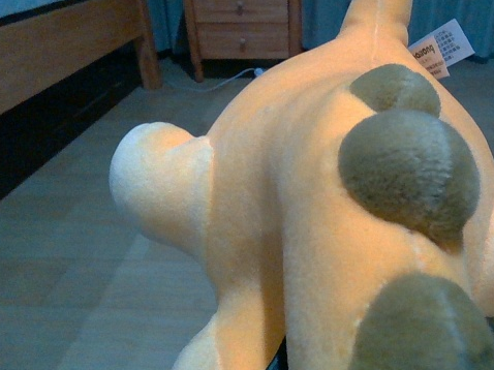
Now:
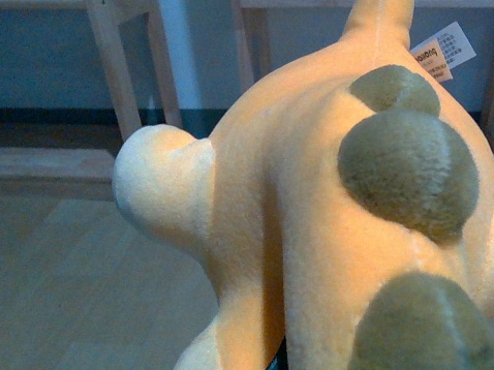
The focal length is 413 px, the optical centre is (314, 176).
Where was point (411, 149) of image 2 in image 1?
moved
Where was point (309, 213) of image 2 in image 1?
moved
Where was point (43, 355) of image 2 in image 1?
[42, 353]
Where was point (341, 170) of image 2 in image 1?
moved
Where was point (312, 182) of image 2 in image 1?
moved
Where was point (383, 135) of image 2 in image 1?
moved
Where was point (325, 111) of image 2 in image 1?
moved
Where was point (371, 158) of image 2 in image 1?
moved
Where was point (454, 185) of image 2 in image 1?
moved
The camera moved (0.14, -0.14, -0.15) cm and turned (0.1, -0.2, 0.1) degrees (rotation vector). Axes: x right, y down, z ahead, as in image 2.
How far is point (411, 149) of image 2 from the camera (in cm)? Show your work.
Match in image 1: it moved, so can't triangulate
Depth ~ 6.4 cm
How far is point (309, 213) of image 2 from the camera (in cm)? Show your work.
Match in image 1: it moved, so can't triangulate
Depth ~ 7.1 cm
